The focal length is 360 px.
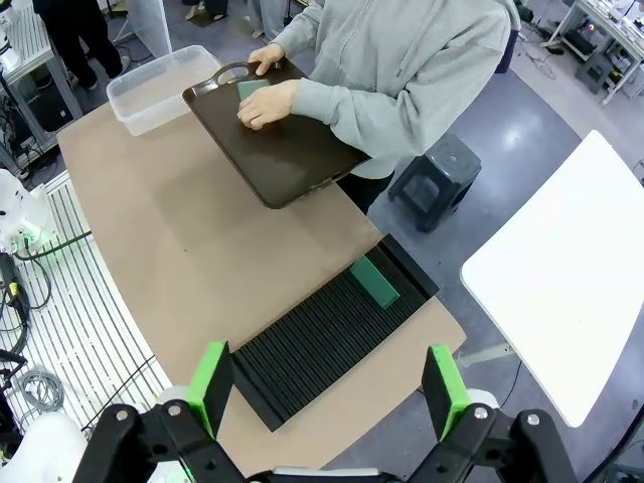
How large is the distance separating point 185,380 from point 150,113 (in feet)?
2.244

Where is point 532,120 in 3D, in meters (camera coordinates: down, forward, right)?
(-1.073, 2.461, 1.734)

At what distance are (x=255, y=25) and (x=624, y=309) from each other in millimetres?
2752

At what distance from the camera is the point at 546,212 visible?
995 mm

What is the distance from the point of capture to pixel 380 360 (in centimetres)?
75.2

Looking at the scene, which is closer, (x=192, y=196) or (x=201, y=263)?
(x=201, y=263)

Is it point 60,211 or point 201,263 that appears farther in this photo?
point 60,211

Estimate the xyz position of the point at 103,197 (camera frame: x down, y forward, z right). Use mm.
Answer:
(-142, 827, -578)

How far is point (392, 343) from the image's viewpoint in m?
0.769

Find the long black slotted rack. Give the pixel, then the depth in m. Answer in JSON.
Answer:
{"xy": [323, 337], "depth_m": 0.748}

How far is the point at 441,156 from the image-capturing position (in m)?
1.624

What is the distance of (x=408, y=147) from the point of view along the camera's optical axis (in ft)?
2.287

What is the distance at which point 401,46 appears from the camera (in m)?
0.608

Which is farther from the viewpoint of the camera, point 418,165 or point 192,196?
point 418,165

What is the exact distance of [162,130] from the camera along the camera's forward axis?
3.042ft

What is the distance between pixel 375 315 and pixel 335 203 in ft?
0.983

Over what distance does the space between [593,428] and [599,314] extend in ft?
4.351

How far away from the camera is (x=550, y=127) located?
8.110 ft
